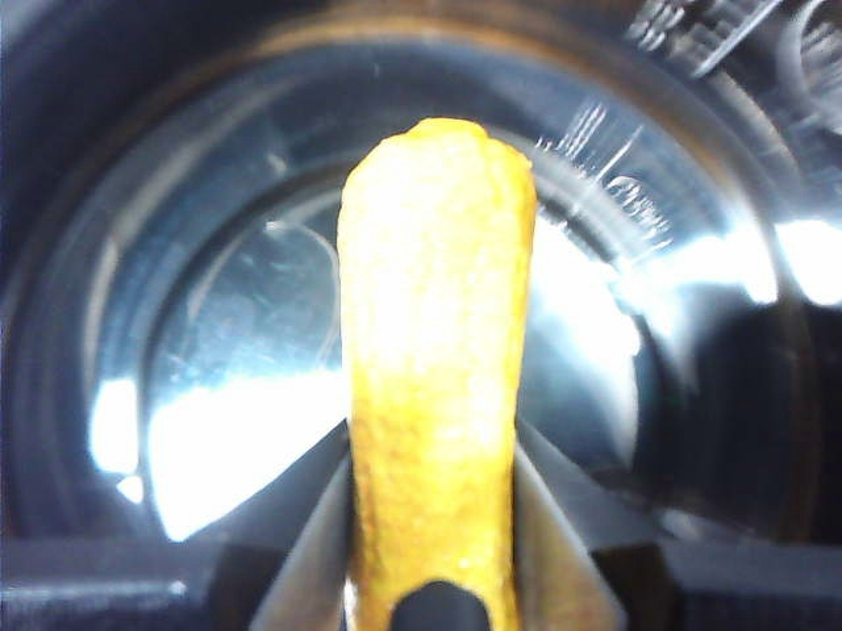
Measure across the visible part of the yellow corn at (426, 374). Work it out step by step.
Physical size ≈ 3.0 cm
Edges: (347, 374), (520, 374)
Size in the image = 520 - 347 = 173 px
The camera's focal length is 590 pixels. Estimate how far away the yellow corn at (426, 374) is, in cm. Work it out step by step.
Distance from the camera = focal length * physical size / size in the image = 590 * 3.0 / 173 = 10.2 cm
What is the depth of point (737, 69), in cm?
12.6
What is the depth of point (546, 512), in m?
0.094
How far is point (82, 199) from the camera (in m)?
0.138
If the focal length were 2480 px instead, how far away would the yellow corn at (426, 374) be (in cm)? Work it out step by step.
Distance from the camera = focal length * physical size / size in the image = 2480 * 3.0 / 173 = 43.0 cm
